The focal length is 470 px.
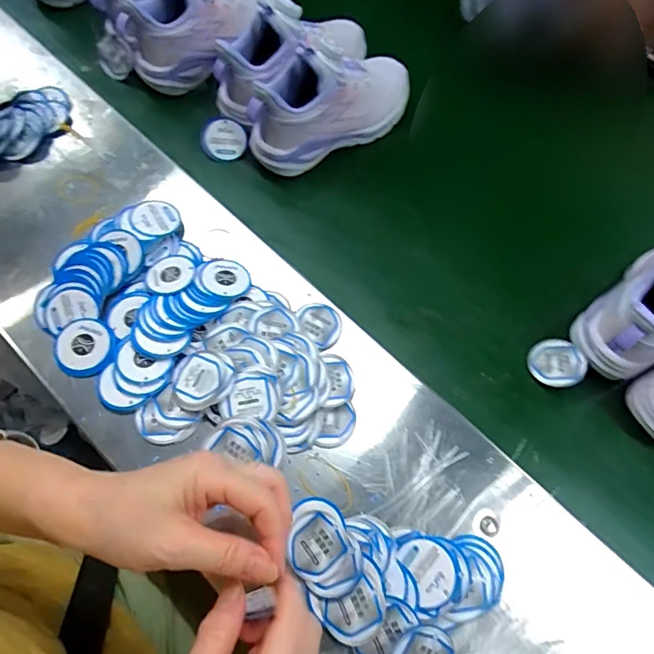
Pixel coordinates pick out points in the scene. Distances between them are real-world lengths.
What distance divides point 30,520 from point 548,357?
0.434 metres

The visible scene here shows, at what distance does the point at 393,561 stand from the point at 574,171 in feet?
1.784

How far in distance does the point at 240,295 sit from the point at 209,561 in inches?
9.84

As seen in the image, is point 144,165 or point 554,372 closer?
point 554,372

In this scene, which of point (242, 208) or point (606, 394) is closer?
point (606, 394)

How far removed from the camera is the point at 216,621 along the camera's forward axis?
0.252 meters

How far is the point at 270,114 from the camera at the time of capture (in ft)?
1.570

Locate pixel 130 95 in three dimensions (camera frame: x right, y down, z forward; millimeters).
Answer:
(-245, -289, 589)

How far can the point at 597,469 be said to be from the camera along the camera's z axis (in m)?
0.417

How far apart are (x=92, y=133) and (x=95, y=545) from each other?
44.8 cm

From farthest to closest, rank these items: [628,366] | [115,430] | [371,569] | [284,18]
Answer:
[284,18], [628,366], [115,430], [371,569]

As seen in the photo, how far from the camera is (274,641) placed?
9.55 inches

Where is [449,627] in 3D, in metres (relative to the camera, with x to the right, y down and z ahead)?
(0.089, 0.217, 0.334)

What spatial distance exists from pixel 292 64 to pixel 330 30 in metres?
0.103

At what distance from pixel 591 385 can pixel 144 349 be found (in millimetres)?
425

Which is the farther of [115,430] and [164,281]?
[164,281]

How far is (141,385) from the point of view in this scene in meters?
0.399

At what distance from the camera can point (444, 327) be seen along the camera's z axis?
1.575 feet

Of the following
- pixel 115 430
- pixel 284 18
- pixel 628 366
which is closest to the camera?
pixel 115 430

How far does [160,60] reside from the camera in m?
0.558

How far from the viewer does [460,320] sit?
0.485 meters

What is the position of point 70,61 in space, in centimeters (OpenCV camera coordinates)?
(-31.2, -32.3, 57.6)

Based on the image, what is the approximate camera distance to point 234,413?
38.6 centimetres
